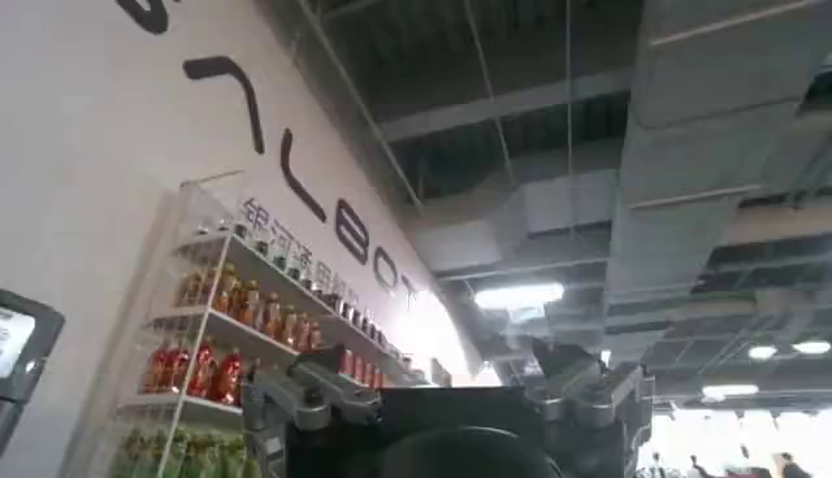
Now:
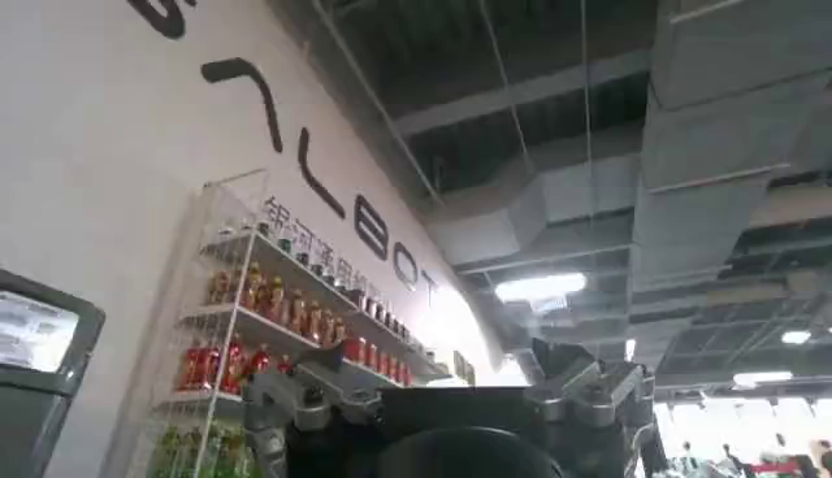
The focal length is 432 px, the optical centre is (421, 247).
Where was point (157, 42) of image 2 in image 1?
[140, 39]
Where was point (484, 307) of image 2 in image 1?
[463, 314]
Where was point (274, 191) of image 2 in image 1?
[254, 192]
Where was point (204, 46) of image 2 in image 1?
[188, 42]
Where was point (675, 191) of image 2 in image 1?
[651, 207]
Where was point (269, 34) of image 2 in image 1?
[255, 34]
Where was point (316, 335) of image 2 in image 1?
[290, 339]
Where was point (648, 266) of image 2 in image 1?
[624, 279]
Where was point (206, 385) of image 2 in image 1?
[173, 388]
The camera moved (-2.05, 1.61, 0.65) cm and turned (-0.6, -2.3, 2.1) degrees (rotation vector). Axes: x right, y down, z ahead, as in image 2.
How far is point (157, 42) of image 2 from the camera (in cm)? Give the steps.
Match in image 1: (140, 39)
Lens distortion: small
Corrected for the turn = (140, 39) rotated by (0.6, 2.3, -2.1) degrees = (155, 49)
Disparity in y = 49 − 42 = 7 px, too small to triangulate
Depth by eye ≈ 190.0 cm
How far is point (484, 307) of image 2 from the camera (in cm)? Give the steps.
Match in image 1: (463, 314)
Lens distortion: small
Corrected for the turn = (463, 314) rotated by (0.6, 2.3, -2.1) degrees = (483, 308)
Disparity in x = 483 − 484 = -1 px, too small to triangulate
Depth by eye ≈ 698.7 cm
